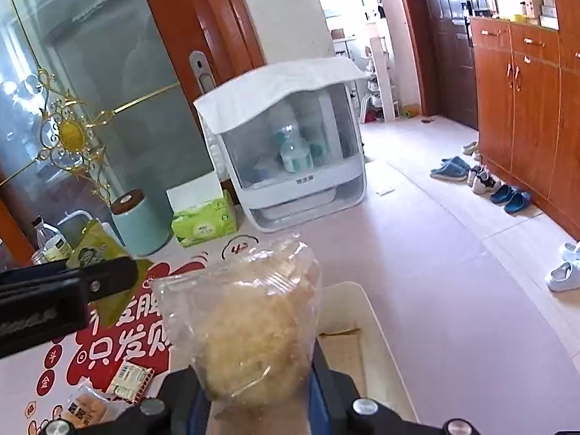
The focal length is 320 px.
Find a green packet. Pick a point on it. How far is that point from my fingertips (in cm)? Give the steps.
Where the fingertips would meet: at (259, 350), depth ≈ 12.9 cm
Green packet: at (193, 226), depth ≈ 66.8 cm
Forward = object depth − fingertip depth = 66.8 − 12.9 = 53.9 cm
Right of the fingertips ≈ -13.6 cm
Down from the fingertips ≈ -11.1 cm
Straight-line distance = √(forward² + right² + down²) = √(53.9² + (-13.6)² + (-11.1)²) = 56.7 cm
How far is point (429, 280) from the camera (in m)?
0.433
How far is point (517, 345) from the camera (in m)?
0.303
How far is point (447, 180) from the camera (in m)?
1.783
